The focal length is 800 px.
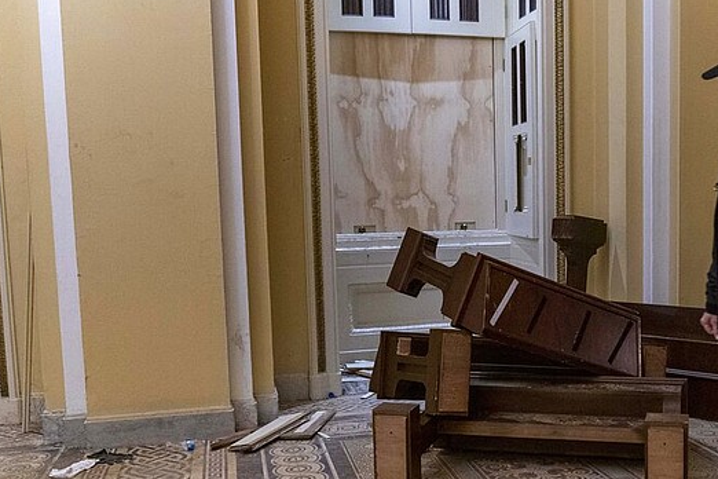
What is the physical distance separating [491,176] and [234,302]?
2794mm

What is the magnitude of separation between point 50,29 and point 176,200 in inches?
38.7

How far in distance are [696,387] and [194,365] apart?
8.72 ft

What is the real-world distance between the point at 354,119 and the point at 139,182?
2336mm

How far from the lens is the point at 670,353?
4.17m

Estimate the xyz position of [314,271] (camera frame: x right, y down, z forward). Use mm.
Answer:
(-272, 202, 4992)

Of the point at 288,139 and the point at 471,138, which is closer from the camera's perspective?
the point at 288,139

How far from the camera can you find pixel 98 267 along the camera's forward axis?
13.3 ft

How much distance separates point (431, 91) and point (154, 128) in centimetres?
269

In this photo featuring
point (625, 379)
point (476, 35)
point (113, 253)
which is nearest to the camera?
point (625, 379)

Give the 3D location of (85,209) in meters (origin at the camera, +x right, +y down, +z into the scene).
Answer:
(-1.32, -0.14, 4.05)

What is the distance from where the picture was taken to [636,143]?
16.1 ft

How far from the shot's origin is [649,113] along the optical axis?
4751 millimetres

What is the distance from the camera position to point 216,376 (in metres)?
4.17

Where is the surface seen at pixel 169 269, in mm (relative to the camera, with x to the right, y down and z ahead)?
(-943, 152, 4117)

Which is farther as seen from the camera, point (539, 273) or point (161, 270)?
point (539, 273)

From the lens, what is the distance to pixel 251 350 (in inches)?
173

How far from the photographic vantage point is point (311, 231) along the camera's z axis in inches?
196

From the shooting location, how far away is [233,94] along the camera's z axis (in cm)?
426

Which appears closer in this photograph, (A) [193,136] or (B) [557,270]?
(A) [193,136]

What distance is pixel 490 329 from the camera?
3284 mm

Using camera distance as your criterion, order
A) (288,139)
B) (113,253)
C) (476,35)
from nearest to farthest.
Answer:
(113,253) → (288,139) → (476,35)

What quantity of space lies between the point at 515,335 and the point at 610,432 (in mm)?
555
